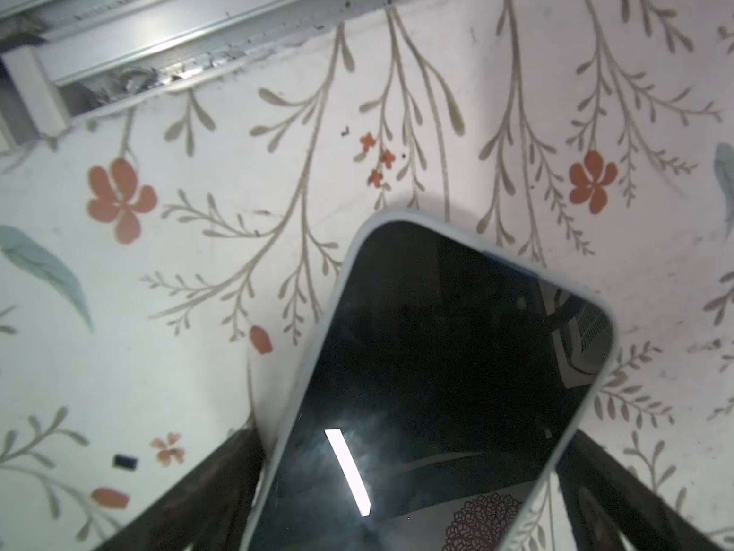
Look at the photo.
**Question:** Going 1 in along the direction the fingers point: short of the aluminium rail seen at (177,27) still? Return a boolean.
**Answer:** True

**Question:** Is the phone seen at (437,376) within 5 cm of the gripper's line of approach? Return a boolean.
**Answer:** True

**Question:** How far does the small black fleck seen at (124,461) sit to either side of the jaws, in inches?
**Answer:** left 3.3

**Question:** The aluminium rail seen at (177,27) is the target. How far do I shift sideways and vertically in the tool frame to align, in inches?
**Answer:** left 2.5, then up 4.1

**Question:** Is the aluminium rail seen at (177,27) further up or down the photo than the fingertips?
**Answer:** Up

